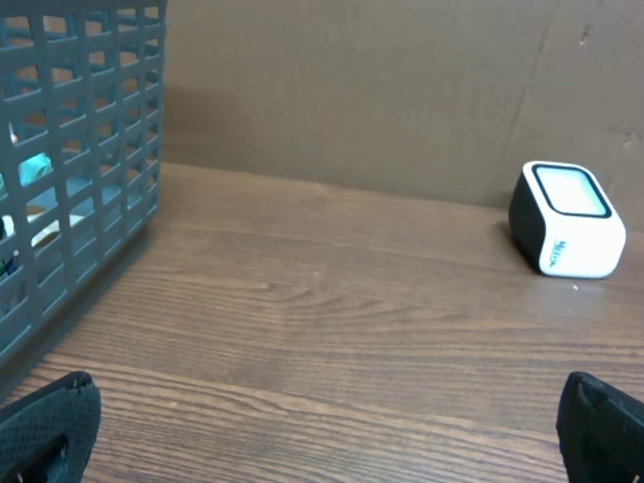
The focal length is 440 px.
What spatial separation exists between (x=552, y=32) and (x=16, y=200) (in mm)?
558

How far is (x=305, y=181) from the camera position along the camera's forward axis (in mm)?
633

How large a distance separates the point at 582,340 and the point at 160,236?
0.419 m

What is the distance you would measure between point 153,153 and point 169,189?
0.170 meters

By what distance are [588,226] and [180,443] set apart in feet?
1.408

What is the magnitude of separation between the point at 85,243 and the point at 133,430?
0.141 metres

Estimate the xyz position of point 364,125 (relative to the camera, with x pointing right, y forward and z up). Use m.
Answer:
(0.058, 0.592, 0.157)

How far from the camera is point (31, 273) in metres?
0.253

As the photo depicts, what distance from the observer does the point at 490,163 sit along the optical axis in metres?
0.591

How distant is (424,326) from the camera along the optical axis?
1.243 feet

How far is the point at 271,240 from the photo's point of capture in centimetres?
47.7

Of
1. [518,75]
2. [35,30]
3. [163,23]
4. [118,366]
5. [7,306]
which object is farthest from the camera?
[518,75]

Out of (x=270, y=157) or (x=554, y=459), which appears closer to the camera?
(x=554, y=459)

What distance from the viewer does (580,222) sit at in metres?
0.449

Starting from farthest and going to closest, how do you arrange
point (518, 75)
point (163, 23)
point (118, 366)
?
point (518, 75), point (163, 23), point (118, 366)

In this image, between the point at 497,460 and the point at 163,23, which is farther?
the point at 163,23

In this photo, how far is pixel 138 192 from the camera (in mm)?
380

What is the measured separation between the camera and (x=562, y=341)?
38.0 centimetres

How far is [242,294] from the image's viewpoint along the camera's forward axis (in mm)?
391

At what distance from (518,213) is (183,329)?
0.397m

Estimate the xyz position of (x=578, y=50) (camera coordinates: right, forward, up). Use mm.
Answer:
(304, 510, 226)

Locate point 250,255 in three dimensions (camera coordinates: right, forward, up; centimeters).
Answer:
(-7.3, 44.6, -1.5)
